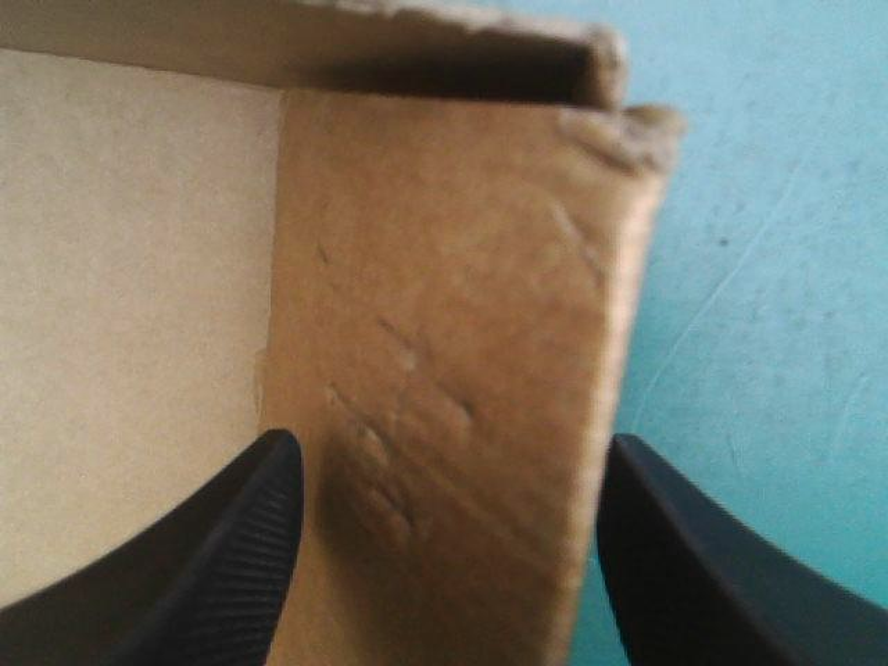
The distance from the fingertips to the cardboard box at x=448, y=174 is 5.8 cm.
